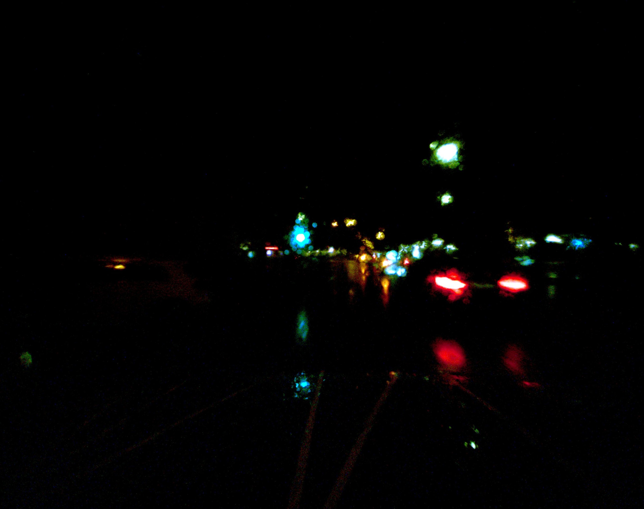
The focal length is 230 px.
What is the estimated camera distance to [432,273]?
19.4 ft

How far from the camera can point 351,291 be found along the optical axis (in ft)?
31.5

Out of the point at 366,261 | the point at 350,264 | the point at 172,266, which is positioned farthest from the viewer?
the point at 350,264

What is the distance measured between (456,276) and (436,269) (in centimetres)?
133

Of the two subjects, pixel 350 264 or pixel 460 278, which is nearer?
pixel 460 278

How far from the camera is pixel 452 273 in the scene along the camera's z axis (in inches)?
189

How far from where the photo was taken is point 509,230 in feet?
260

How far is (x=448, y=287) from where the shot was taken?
4785 mm

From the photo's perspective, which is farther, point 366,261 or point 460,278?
point 366,261

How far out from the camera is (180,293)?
4.07 meters

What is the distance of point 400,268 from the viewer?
49.9 feet

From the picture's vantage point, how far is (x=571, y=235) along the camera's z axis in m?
71.0

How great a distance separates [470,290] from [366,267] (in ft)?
71.8

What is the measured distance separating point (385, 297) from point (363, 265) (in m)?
18.2

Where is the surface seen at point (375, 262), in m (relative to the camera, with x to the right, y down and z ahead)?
(6.06, 0.61, 26.30)

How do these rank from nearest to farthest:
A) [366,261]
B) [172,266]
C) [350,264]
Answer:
[172,266] < [366,261] < [350,264]

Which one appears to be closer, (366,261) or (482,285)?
(482,285)

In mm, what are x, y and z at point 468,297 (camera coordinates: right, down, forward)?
(2929, 812, 4548)

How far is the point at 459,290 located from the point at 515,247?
62.1 meters

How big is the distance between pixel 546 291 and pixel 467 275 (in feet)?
24.6

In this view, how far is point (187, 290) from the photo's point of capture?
4.19 metres

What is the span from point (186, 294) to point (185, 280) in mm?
275

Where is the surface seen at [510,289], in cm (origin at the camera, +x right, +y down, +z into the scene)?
(367, 64, 443)
